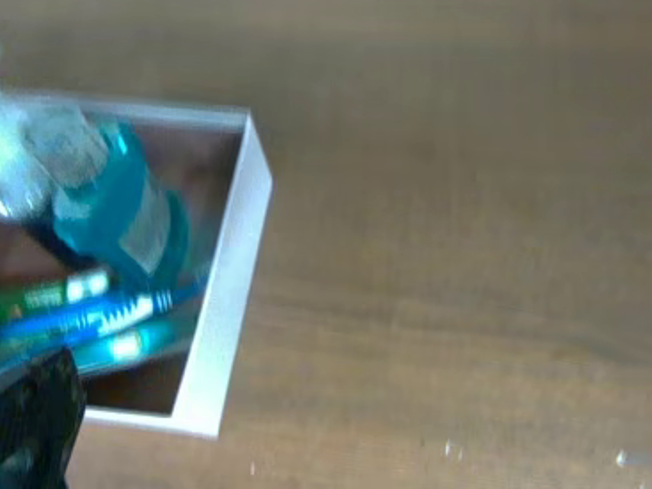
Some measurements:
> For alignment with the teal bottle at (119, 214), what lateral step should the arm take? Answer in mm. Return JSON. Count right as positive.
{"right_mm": -139}
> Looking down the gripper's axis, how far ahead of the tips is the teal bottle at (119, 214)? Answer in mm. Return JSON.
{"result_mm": 219}
